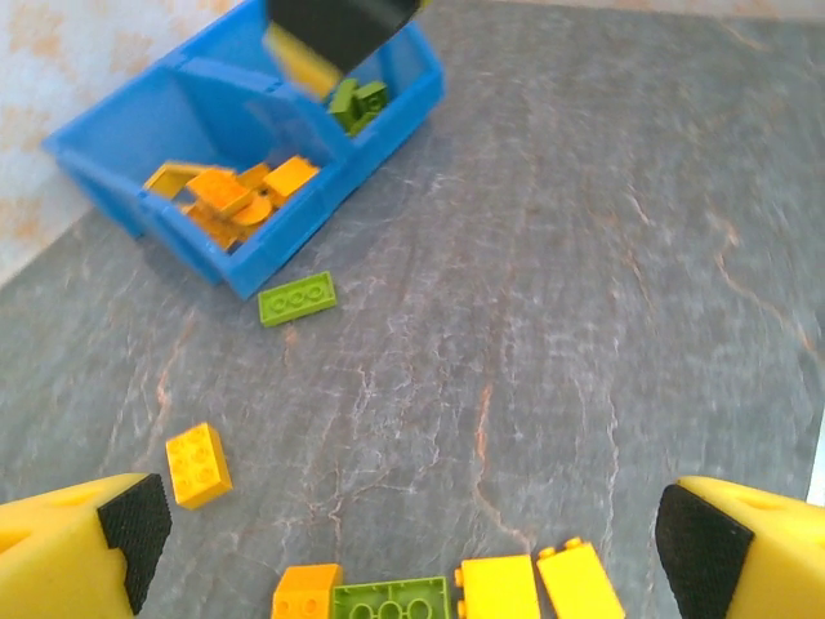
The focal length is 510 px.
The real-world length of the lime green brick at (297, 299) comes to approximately 0.065 m.
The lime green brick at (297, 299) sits 0.430 m from the camera.
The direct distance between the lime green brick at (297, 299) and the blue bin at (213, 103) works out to 0.236 m.
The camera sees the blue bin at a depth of 0.506 m.
